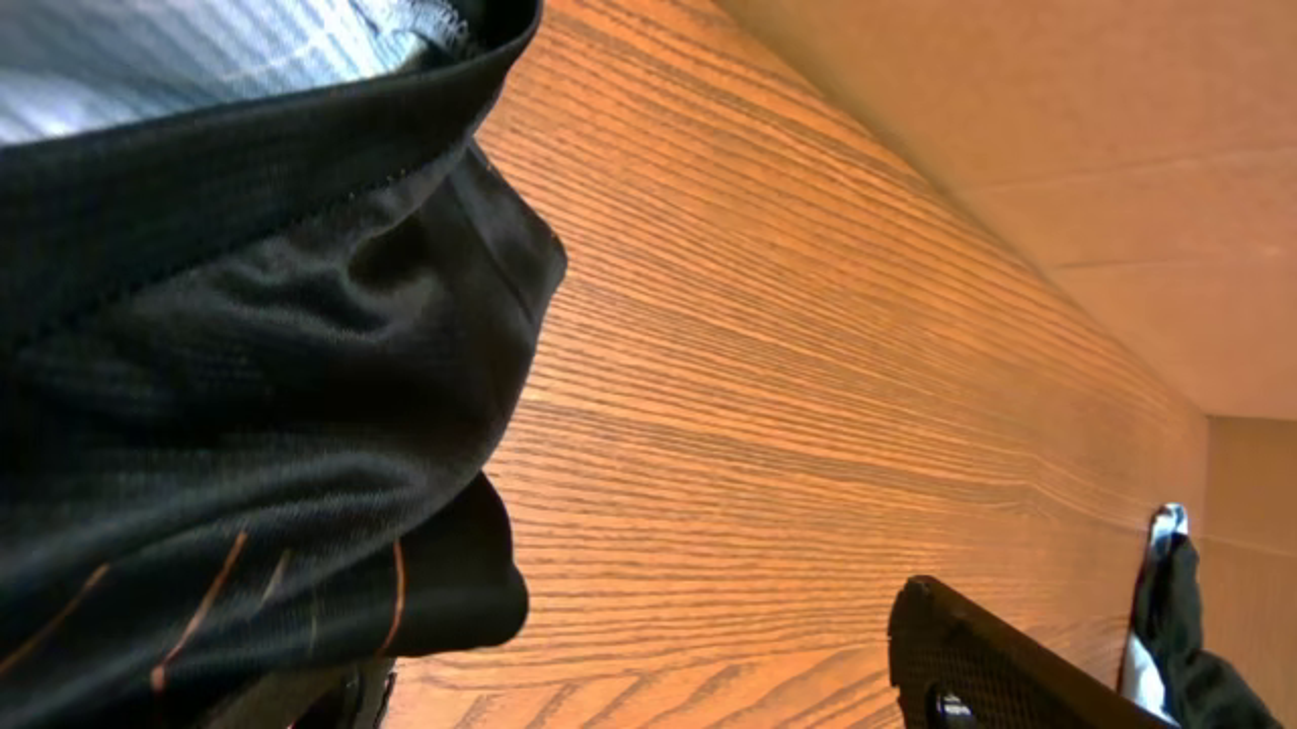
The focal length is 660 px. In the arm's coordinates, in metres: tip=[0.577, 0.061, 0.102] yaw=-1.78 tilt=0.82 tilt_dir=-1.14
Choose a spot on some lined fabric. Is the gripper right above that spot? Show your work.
Lined fabric: pixel (118, 61)
Where the gripper would land: (382, 485)
Gap right in the image ≈ -0.058 m
Gap up in the image ≈ 0.094 m
Image right, in the arm's axes = (cos(yaw), sin(yaw)) = (cos(-1.78), sin(-1.78)) = (-0.208, -0.978)
Image up, in the arm's axes = (-sin(yaw), cos(yaw)) = (0.978, -0.208)
Move = gap right * image right + gap up * image up = -0.058 * (-0.208, -0.978) + 0.094 * (0.978, -0.208) = (0.104, 0.037) m
New position = tip + move = (0.577, 0.061) + (0.104, 0.037) = (0.681, 0.098) m
Length of the move = sqrt(0.104^2 + 0.037^2) = 0.110 m
Lined up (within 0.02 m)? 0.110 >= 0.02, so no
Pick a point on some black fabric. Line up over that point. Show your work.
Black fabric: pixel (280, 262)
Where the gripper would land: (382, 485)
Gap right in the image ≈ -0.030 m
Gap up in the image ≈ 0.055 m
Image right, in the arm's axes = (cos(yaw), sin(yaw)) = (cos(-1.78), sin(-1.78)) = (-0.208, -0.978)
Image up, in the arm's axes = (-sin(yaw), cos(yaw)) = (0.978, -0.208)
Move = gap right * image right + gap up * image up = -0.030 * (-0.208, -0.978) + 0.055 * (0.978, -0.208) = (0.060, 0.018) m
New position = tip + move = (0.577, 0.061) + (0.060, 0.018) = (0.637, 0.079) m
Length of the move = sqrt(0.060^2 + 0.018^2) = 0.063 m
Lined up before moving (within 0.02 m)? 0.063 >= 0.02, so no
